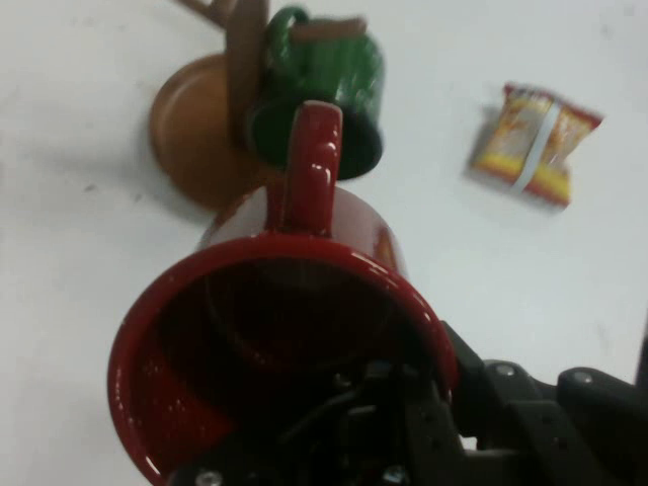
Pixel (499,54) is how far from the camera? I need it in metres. It's 0.557 m away.
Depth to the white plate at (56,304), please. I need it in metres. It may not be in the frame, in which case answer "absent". absent
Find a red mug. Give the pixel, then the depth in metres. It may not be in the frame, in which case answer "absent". (284,345), 0.210 m
